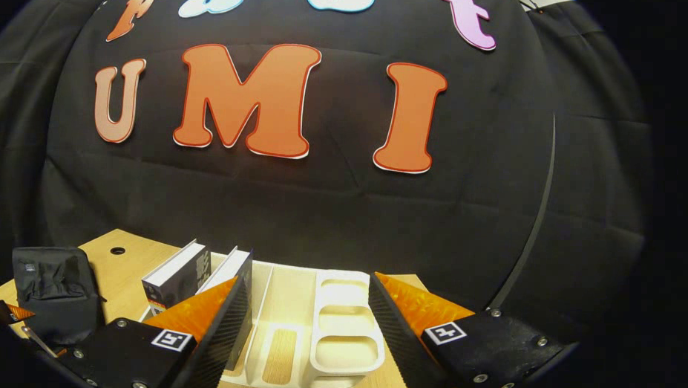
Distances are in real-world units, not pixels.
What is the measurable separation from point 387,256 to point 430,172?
0.294 metres

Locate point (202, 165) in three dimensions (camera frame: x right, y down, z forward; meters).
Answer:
(-0.356, -0.081, 0.531)

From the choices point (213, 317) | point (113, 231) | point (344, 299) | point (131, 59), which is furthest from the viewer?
point (113, 231)

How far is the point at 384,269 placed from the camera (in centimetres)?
69.4

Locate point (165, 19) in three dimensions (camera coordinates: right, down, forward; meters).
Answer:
(-0.494, -0.596, 0.369)

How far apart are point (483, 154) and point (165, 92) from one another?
0.895m

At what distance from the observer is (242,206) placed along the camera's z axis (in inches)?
22.94

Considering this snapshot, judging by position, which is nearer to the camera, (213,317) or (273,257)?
(213,317)

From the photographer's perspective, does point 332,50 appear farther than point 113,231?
No

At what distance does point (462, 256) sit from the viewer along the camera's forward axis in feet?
2.307

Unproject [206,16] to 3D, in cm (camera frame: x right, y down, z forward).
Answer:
(-33.9, -54.7, 39.2)

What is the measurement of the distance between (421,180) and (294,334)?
0.494 metres

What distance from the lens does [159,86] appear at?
17.22 inches

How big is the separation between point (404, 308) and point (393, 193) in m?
0.504

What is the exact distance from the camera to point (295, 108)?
0.497m

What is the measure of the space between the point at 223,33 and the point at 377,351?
0.783 metres

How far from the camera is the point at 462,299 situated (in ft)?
2.569

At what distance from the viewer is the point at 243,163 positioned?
538mm

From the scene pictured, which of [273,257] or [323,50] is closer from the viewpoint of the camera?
[323,50]

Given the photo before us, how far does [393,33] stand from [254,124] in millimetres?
437

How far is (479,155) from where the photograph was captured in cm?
59.1

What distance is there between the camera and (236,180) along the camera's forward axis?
553mm

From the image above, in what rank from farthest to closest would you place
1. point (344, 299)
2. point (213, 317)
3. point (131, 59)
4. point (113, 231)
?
point (113, 231) > point (131, 59) > point (344, 299) > point (213, 317)
